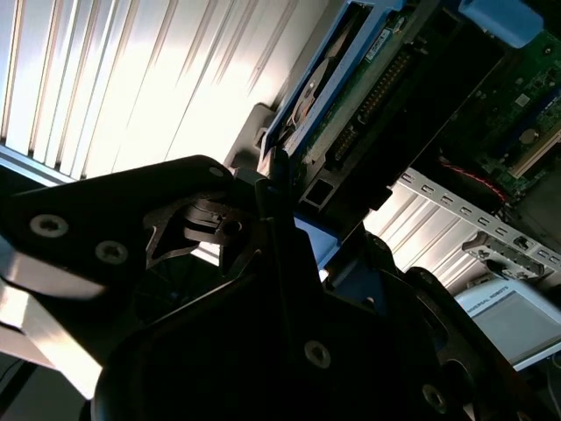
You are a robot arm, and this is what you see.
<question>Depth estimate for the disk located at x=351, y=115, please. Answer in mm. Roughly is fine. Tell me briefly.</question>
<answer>The camera is 116 mm from the disk located at x=351, y=115.</answer>
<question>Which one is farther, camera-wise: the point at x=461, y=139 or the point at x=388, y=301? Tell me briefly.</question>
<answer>The point at x=461, y=139 is further.</answer>
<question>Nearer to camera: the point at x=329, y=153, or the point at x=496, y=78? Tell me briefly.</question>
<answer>The point at x=329, y=153 is closer to the camera.</answer>
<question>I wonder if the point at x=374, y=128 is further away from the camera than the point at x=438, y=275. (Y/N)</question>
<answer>N</answer>
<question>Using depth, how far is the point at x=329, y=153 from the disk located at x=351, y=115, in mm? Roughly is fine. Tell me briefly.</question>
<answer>I'd say 15 mm.</answer>
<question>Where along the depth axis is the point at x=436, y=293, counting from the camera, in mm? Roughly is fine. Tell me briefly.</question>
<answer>117 mm or so.</answer>
